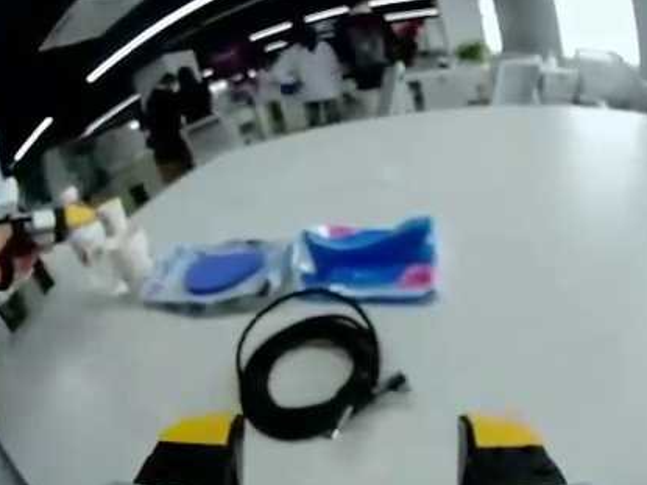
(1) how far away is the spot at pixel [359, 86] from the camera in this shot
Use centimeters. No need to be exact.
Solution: approximately 259 cm
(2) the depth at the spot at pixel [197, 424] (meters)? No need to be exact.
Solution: approximately 0.08 m
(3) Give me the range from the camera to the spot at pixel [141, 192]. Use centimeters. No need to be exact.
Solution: approximately 420 cm
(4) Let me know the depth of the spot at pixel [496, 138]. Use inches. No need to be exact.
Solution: approximately 23 in
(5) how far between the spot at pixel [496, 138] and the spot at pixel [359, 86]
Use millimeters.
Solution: approximately 2293 mm
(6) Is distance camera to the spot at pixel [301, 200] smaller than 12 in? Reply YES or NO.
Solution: NO
